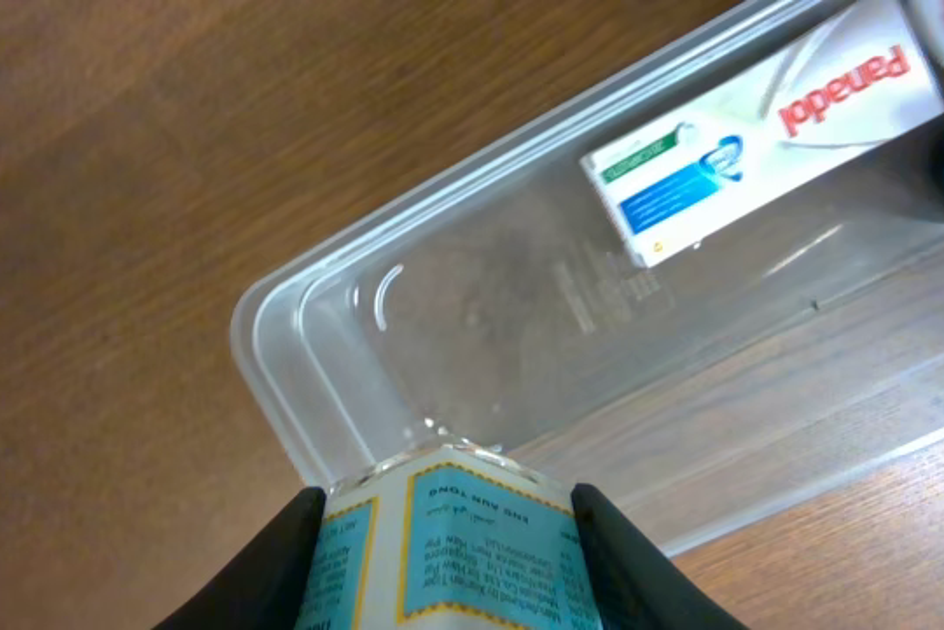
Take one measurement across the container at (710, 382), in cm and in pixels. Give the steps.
True size: about 21.4 cm
Edge pixels: (524, 128), (742, 524)
Size in the image = sqrt((742 - 524)^2 + (524 - 128)^2) = 452 px
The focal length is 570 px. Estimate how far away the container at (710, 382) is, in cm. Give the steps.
Depth = focal length * true size / size in the image = 570 * 21.4 / 452 = 27.0 cm
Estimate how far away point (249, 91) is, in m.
0.26
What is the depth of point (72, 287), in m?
0.28
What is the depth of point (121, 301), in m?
0.28
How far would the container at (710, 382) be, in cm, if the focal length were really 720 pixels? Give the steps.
Depth = focal length * true size / size in the image = 720 * 21.4 / 452 = 34.1 cm
